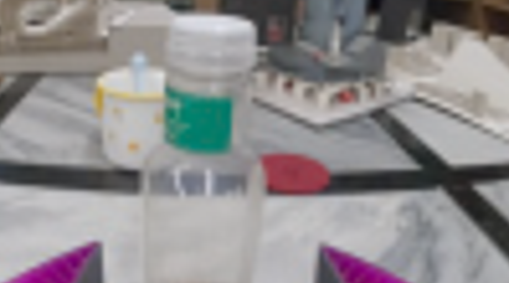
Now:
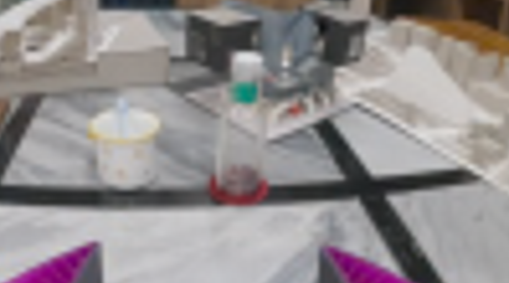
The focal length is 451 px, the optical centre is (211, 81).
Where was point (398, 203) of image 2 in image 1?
[489, 193]
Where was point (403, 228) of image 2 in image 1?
[504, 221]
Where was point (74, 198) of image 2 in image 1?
[68, 178]
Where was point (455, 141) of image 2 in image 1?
out of view
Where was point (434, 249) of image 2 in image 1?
out of view
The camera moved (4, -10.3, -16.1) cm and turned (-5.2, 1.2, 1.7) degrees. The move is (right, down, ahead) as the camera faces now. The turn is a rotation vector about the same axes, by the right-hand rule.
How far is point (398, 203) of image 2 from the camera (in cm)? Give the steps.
Match in image 1: (489, 193)
Lens distortion: too large to triangulate
Depth ≈ 62.8 cm
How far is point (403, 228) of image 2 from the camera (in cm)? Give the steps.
Match in image 1: (504, 221)
Lens distortion: too large to triangulate
Depth ≈ 57.2 cm
